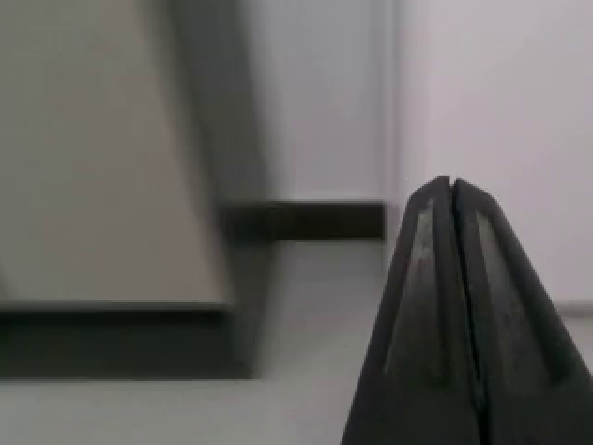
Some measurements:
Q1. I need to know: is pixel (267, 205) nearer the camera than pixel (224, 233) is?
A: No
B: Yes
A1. A

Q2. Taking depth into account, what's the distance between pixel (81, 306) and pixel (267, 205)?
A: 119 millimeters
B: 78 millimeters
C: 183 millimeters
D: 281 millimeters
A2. D

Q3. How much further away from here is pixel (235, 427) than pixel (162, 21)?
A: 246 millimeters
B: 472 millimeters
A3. A

